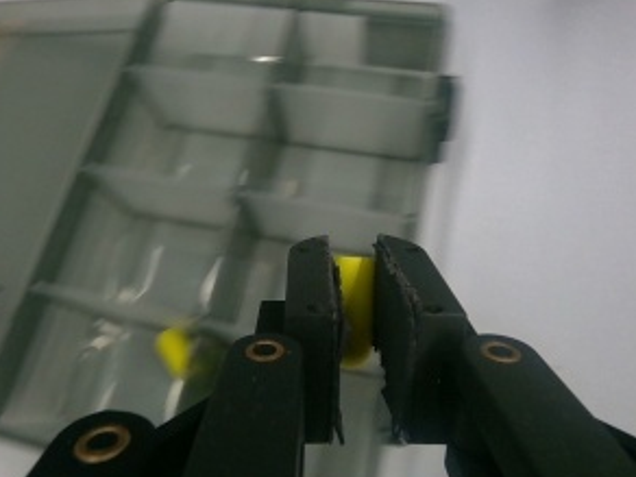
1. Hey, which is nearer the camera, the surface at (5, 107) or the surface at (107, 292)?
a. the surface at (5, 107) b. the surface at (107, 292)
b
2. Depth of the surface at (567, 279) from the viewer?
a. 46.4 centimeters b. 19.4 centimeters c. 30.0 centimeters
b
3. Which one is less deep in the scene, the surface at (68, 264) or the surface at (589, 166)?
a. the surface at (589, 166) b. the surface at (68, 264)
b
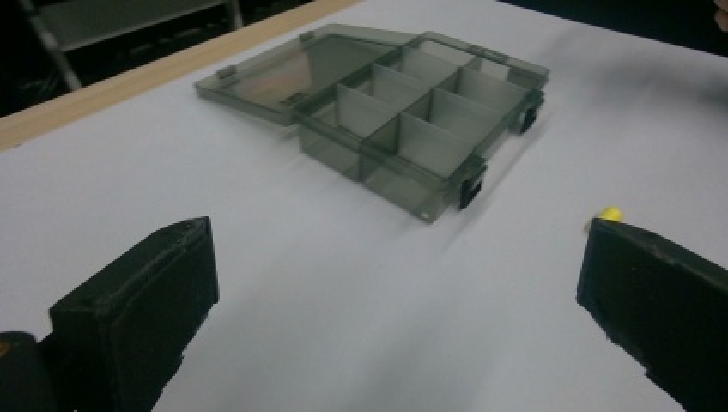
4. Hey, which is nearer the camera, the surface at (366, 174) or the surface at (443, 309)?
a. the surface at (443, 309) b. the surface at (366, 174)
a
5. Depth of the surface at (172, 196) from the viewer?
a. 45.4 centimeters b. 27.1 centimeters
b
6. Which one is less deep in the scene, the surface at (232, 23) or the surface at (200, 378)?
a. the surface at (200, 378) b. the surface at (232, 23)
a
